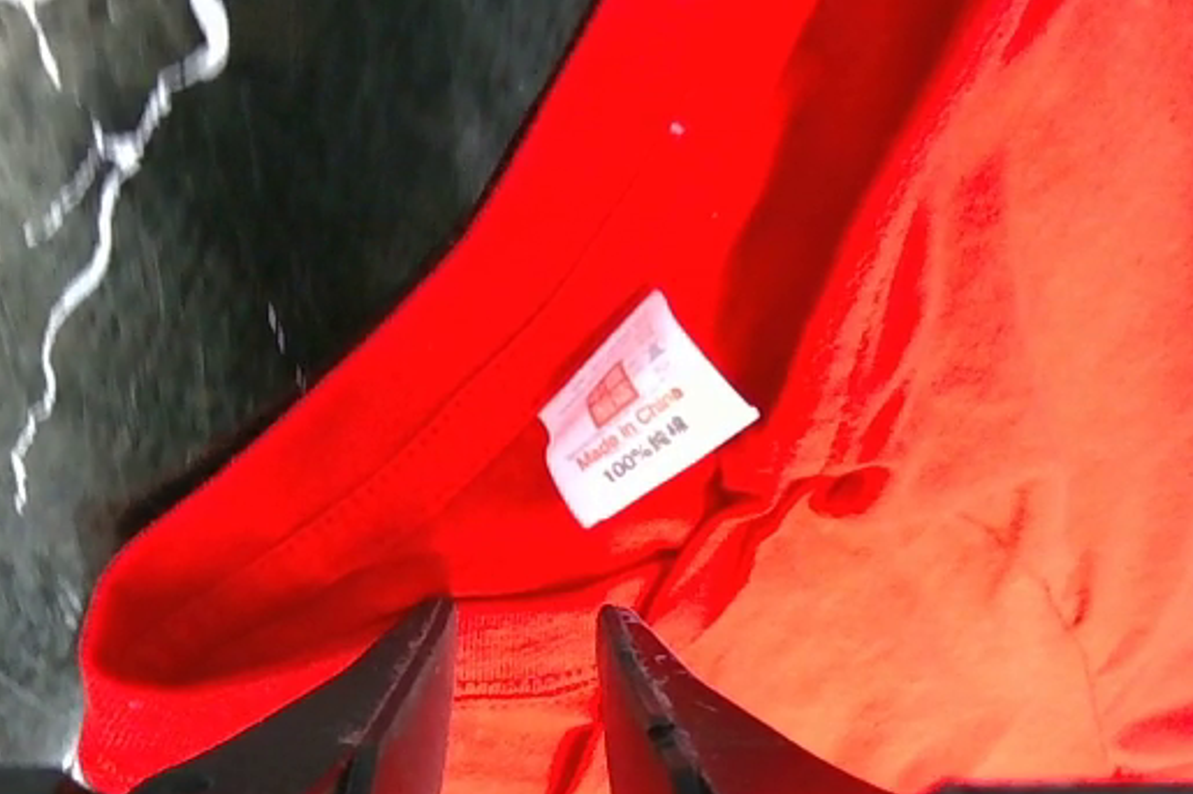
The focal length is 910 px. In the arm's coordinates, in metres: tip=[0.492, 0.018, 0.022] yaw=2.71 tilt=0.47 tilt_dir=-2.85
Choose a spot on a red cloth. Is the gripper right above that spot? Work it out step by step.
Red cloth: pixel (941, 188)
Spot straight below the gripper: (518, 621)
Offset right in the image ≈ 0.064 m
Offset up in the image ≈ 0.066 m
Image right, in the arm's axes = (cos(yaw), sin(yaw)) = (cos(2.71), sin(2.71)) = (-0.908, 0.418)
Image up, in the arm's axes = (-sin(yaw), cos(yaw)) = (-0.418, -0.908)
Move = offset right × image right + offset up × image up = 0.064 × (-0.908, 0.418) + 0.066 × (-0.418, -0.908) = (-0.086, -0.033) m
New position = tip + move = (0.492, 0.018) + (-0.086, -0.033) = (0.406, -0.015) m
Length of the move = √((-0.086)² + (-0.033)²) = 0.092 m
Lined up (within 0.02 m)? 0.092 ≥ 0.02, so no
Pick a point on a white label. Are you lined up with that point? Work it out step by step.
White label: pixel (649, 408)
Spot straight below the gripper: (518, 621)
Offset right in the image ≈ 0.017 m
Offset up in the image ≈ 0.041 m
Image right, in the arm's axes = (cos(yaw), sin(yaw)) = (cos(2.71), sin(2.71)) = (-0.908, 0.418)
Image up, in the arm's axes = (-sin(yaw), cos(yaw)) = (-0.418, -0.908)
Move = offset right × image right + offset up × image up = 0.017 × (-0.908, 0.418) + 0.041 × (-0.418, -0.908) = (-0.033, -0.030) m
New position = tip + move = (0.492, 0.018) + (-0.033, -0.030) = (0.459, -0.012) m
Length of the move = √((-0.033)² + (-0.030)²) = 0.045 m
Lined up (within 0.02 m)? 0.045 ≥ 0.02, so no
